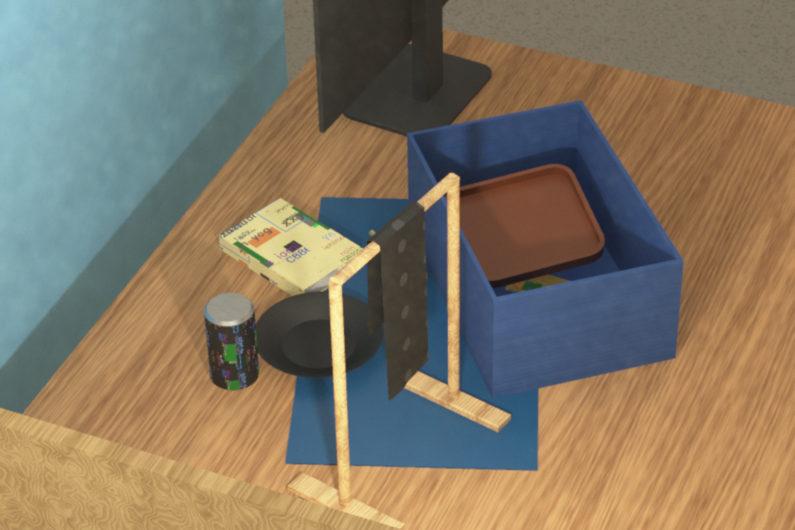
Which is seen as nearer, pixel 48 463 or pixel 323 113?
pixel 48 463

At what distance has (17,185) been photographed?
3.015 meters

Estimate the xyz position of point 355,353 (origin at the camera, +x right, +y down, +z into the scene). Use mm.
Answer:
(-56, 119, 2968)

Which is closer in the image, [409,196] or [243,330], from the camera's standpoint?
[243,330]

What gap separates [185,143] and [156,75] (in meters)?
0.184

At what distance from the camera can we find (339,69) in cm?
315.8

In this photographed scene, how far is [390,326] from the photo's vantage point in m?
2.638

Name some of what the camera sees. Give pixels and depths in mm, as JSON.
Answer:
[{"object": "book", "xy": [288, 248], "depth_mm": 3115}, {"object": "monitor", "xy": [407, 83], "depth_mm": 3456}]

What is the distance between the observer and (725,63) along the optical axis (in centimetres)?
501.8

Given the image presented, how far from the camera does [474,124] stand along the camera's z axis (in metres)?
3.095

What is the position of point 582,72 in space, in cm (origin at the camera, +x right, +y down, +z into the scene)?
(29.4, -30.6, 348.8)

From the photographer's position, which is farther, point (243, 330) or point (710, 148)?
point (710, 148)

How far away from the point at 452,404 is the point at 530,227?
310mm

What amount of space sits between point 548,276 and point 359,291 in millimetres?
267

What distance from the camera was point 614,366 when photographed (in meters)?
2.933

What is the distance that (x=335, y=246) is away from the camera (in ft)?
10.223

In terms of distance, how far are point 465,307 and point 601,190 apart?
0.988ft

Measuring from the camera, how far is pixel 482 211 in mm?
3069
